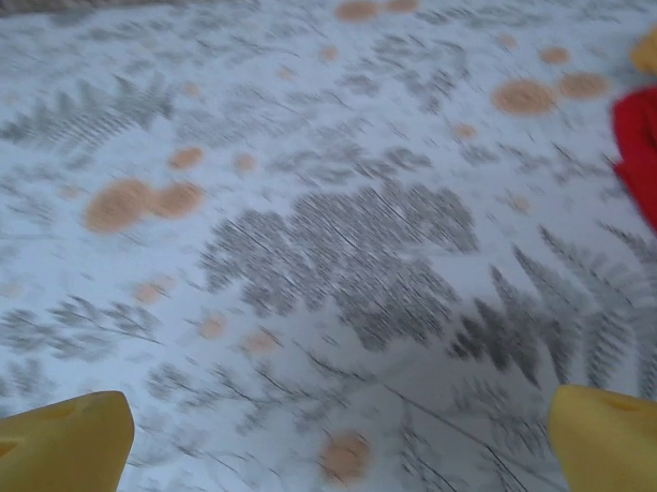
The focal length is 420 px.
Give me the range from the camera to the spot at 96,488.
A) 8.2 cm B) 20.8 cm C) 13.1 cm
A
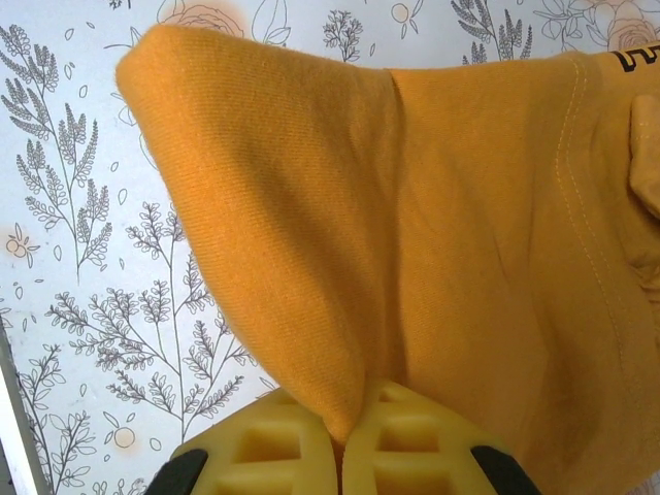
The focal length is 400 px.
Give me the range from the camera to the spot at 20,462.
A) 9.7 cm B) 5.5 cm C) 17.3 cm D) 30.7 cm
C
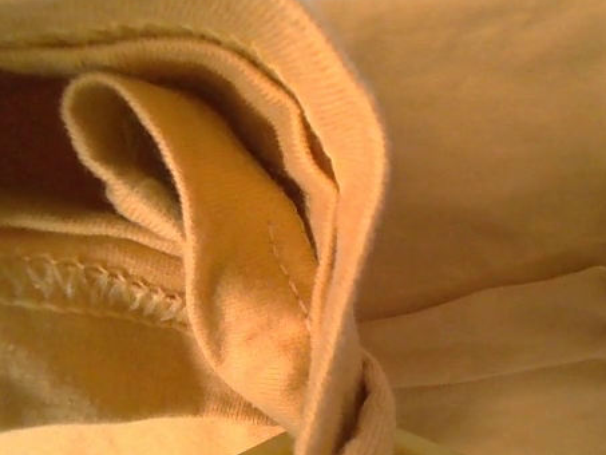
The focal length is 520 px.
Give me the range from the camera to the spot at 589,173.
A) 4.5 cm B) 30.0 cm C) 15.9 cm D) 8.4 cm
C
